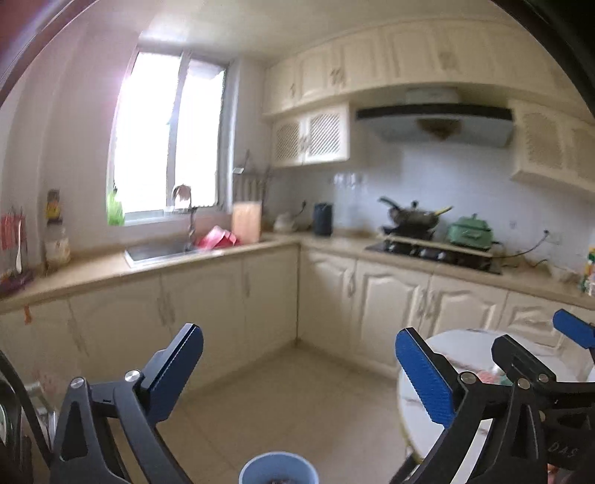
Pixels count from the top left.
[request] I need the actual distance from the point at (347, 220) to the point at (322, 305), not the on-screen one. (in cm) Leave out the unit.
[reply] 77.8
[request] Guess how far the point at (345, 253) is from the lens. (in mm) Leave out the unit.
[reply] 1177
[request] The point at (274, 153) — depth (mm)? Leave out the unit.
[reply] 1798
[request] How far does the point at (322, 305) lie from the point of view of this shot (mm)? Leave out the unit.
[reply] 1335
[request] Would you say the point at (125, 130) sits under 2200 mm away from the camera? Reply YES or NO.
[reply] YES
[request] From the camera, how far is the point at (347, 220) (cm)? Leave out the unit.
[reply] 180.2
